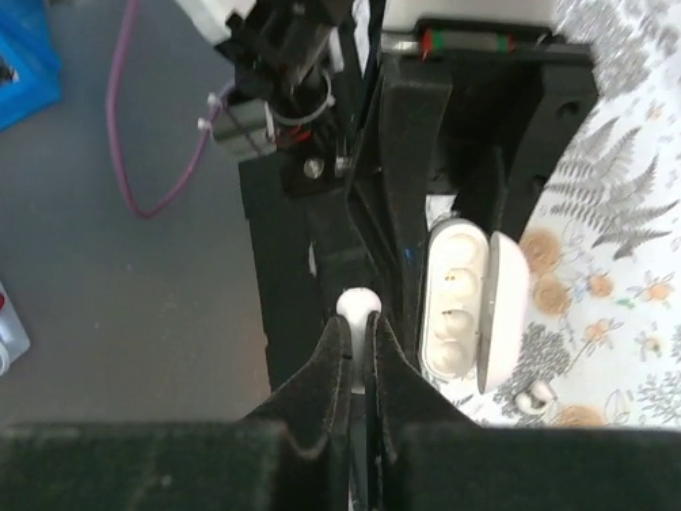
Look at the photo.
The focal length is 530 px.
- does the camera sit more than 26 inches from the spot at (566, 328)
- No
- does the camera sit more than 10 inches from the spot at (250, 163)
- Yes
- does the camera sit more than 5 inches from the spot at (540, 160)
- Yes
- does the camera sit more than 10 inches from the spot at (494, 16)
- No
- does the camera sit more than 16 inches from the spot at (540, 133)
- No
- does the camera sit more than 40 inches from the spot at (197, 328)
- No
